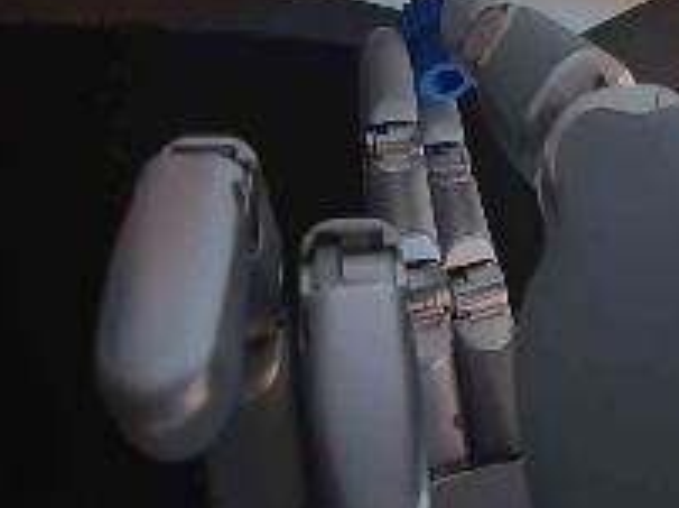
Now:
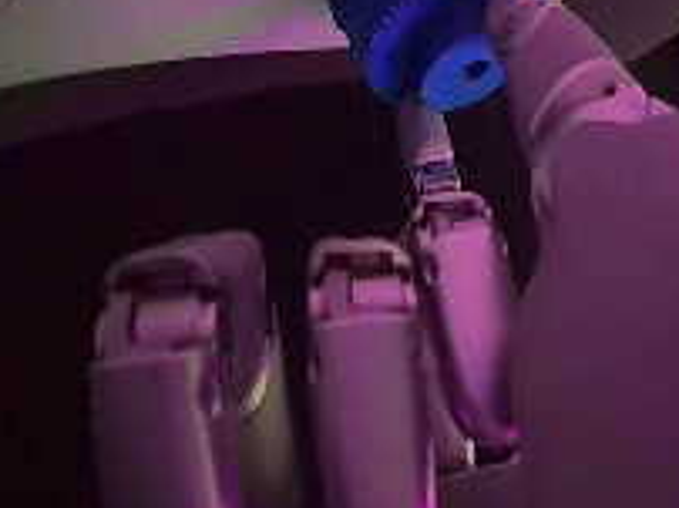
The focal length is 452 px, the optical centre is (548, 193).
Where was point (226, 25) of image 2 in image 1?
out of view
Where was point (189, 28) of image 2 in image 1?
out of view
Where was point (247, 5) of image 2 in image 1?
out of view
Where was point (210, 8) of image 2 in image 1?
out of view
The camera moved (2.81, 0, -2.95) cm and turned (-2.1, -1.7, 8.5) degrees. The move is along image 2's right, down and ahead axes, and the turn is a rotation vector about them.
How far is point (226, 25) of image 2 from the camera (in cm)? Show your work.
Same point in image 1: out of view, so can't triangulate
Estimated depth ~ 12.6 cm
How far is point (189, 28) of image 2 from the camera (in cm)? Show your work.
Same point in image 1: out of view, so can't triangulate
Estimated depth ~ 11.4 cm
